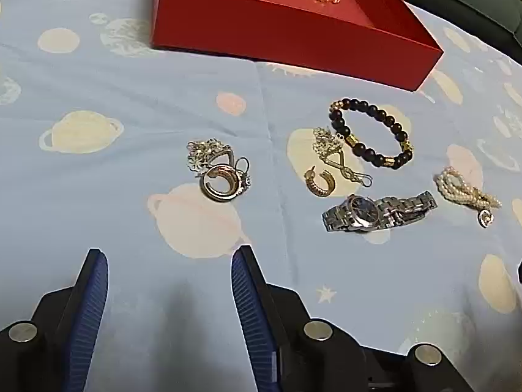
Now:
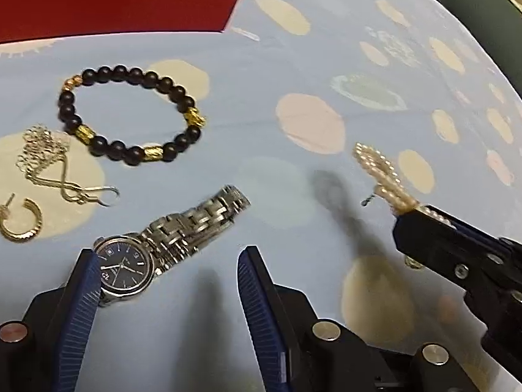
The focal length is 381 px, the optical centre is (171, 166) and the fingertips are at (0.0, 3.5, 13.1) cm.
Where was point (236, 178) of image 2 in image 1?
[430, 188]
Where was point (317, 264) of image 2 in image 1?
[468, 251]
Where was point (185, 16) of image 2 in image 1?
[392, 75]
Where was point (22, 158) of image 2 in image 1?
[316, 145]
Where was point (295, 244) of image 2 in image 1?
[457, 236]
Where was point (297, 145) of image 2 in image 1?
[458, 177]
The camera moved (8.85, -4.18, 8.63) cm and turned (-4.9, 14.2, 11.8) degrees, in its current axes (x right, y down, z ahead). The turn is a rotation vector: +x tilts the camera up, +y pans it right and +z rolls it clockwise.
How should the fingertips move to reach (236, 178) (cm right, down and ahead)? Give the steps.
In image 1: (430, 188)
Lens distortion: too large to triangulate
Depth ≈ 17.1 cm
Right of the camera = (x - centre x) · depth / focal length = (236 - 171) · 17.1 / 381 = 2.9 cm
Down from the camera = (y - centre y) · depth / focal length = (178 - 166) · 17.1 / 381 = 0.5 cm
From the fingertips = (right, down, depth) - fingertips = (2.9, 0.5, 17.1) - (0.0, 3.5, 13.1) = (2.9, -3.0, 4.0) cm
Between the fingers? no
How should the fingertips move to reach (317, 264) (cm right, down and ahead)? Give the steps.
In image 1: (468, 251)
Lens distortion: large, but it has little effect on this depth
With the camera's turn undone = (468, 251) rotated by (4.9, -14.2, -11.8) degrees = (343, 164)
Shift in y = 164 - 264 = -100 px
Pixels from centre = 164 - 166 = -2 px
Depth = (focal length · move down - pixels from centre · move ahead) / shift = (381 · (-4.18) - (-2) · 8.63) / (-100) = (-1592.58 - (-17.26)) / (-100) = -1575.32 / (-100) = 15.8 cm
Right of the camera ≈ 6.6 cm
Down from the camera ≈ 4.4 cm
From the fingertips = (right, down, depth) - fingertips = (6.6, 4.4, 15.8) - (0.0, 3.5, 13.1) = (6.6, 0.9, 2.7) cm
Between the fingers? no
